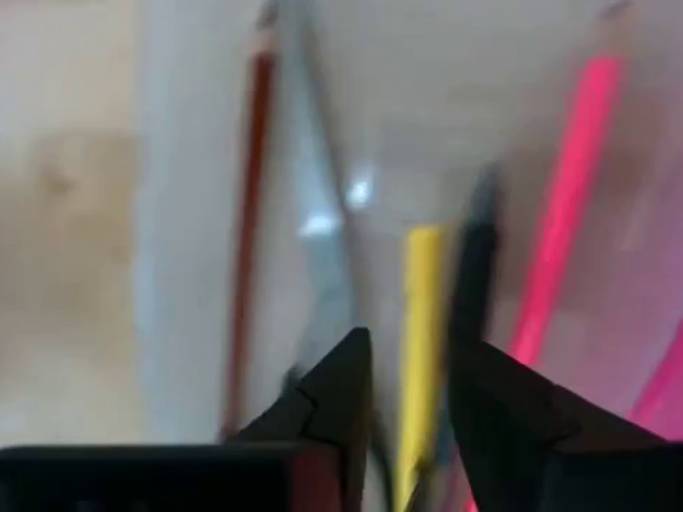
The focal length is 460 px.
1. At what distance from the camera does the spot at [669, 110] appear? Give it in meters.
0.093 m.
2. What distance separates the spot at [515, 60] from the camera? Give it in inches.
4.2 in.
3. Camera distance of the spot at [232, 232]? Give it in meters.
0.165 m.
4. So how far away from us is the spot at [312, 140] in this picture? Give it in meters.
0.140 m.
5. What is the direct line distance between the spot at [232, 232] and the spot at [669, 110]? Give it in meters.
0.131 m.
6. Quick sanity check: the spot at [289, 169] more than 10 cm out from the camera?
Yes.
